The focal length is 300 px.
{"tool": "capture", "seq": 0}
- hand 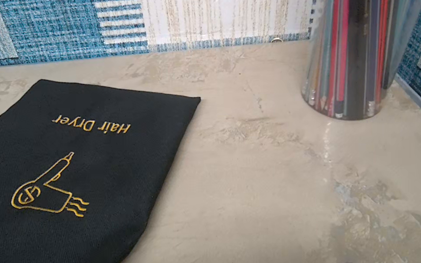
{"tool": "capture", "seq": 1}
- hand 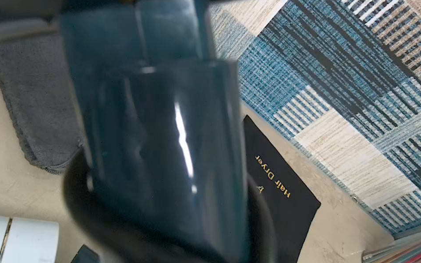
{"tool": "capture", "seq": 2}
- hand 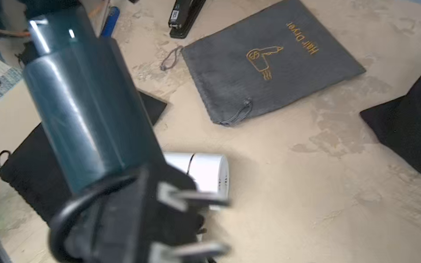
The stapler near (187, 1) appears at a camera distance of sixty centimetres.
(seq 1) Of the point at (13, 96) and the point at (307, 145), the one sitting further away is the point at (307, 145).
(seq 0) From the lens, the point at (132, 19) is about forty-five centimetres away.
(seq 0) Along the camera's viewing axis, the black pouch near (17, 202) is twenty-six centimetres out.
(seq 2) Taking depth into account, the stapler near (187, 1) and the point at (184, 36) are seven centimetres apart.
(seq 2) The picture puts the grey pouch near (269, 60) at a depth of fifty-three centimetres.
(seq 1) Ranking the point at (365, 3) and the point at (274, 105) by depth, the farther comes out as the point at (274, 105).
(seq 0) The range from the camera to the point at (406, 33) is twenty-seven centimetres.
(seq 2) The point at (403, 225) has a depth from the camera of thirty-seven centimetres.
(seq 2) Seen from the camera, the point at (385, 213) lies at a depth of thirty-eight centimetres.
